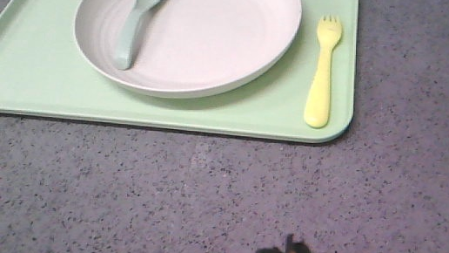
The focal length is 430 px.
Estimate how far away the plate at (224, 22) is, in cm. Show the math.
Real size ≈ 21.5 cm
Opposite edges: (74, 30), (297, 30)
Size in pixels = 297 − 74 = 223 px
Distance from the camera = focal length × real size / size in pixels = 430 × 21.5 / 223 = 41.5 cm
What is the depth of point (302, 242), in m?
0.320
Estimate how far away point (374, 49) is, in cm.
43.6
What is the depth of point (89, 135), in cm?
37.9
